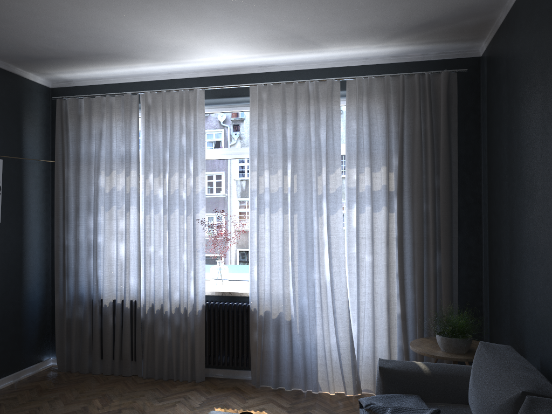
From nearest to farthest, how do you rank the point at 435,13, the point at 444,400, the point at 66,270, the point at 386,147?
the point at 444,400 → the point at 435,13 → the point at 386,147 → the point at 66,270

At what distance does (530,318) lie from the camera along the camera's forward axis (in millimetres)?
2873

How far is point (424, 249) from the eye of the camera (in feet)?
13.3

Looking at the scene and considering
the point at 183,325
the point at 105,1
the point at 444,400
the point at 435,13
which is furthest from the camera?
the point at 183,325

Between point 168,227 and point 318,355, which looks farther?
point 168,227

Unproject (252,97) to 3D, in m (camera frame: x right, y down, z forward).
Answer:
(-0.22, -1.09, 4.44)

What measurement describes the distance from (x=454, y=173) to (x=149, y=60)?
291 cm

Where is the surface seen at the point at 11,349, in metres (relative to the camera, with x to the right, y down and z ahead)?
(-2.51, 1.28, 4.52)

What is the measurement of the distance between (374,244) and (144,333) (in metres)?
2.33

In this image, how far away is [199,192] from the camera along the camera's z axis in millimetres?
4515

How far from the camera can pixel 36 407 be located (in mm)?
3914

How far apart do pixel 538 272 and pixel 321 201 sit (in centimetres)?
192

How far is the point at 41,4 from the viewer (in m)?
3.26

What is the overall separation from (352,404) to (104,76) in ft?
12.9

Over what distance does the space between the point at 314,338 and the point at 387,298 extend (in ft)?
2.40

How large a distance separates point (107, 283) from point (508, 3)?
4.15 meters

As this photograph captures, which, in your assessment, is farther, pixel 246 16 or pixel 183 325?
pixel 183 325

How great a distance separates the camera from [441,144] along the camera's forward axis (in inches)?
159

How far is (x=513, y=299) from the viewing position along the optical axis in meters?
3.23

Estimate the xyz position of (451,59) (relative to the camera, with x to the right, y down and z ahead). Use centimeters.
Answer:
(156, -138, 424)

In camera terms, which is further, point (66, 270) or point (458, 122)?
point (66, 270)

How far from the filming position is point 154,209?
4.59m

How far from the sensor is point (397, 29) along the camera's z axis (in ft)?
12.2
